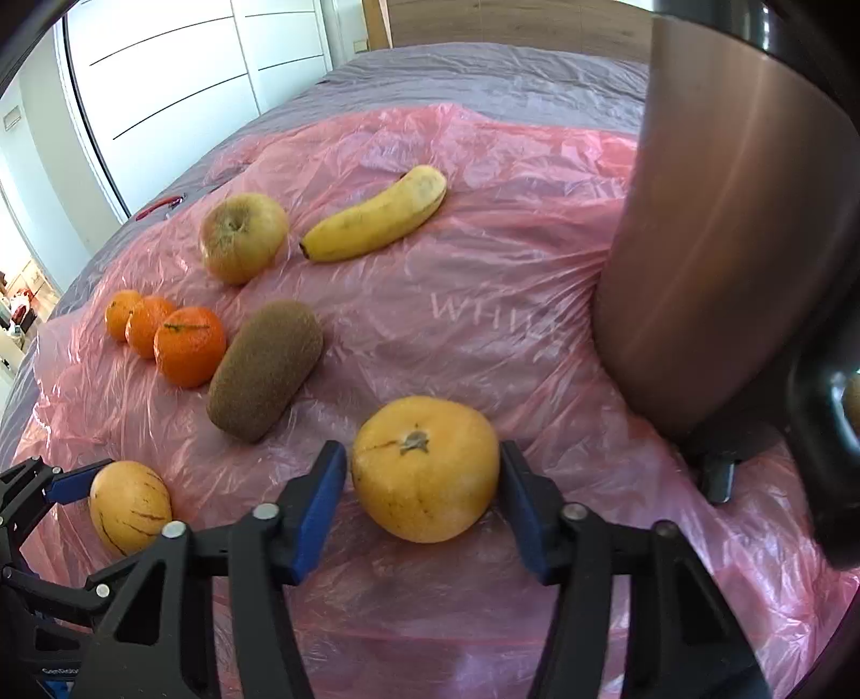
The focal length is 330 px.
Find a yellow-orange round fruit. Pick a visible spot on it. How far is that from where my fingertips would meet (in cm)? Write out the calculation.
Where the fingertips would meet: at (423, 452), depth ≈ 12.9 cm
Yellow-orange round fruit: at (425, 457), depth ≈ 9.3 cm
Forward = object depth - fingertip depth = 9.3 - 12.9 = -3.6 cm
Right of the fingertips ≈ 0.0 cm
Down from the fingertips ≈ -0.9 cm
Straight-line distance = √(forward² + right² + down²) = √((-3.6)² + 0.0² + (-0.9)²) = 3.7 cm
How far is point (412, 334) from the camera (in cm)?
15.4
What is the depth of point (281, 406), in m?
0.139
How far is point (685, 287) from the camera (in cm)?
8.1
